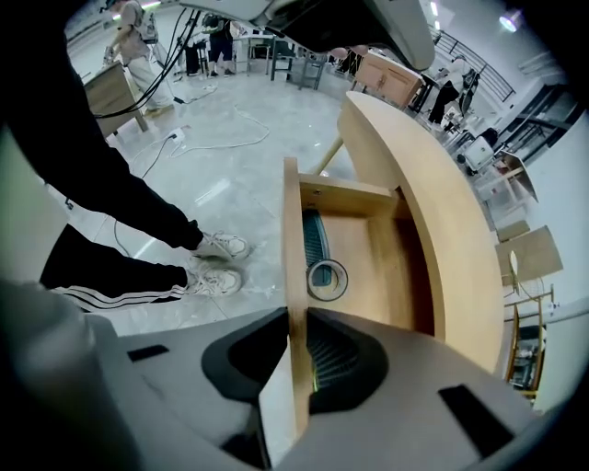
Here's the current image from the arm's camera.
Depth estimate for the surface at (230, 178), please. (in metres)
0.660m

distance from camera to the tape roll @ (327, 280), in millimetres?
153mm

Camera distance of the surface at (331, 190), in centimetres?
15.3cm

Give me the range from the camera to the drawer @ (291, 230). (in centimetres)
12.0cm

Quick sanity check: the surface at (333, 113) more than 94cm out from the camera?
Yes

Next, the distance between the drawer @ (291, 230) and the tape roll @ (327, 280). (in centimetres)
7.5cm

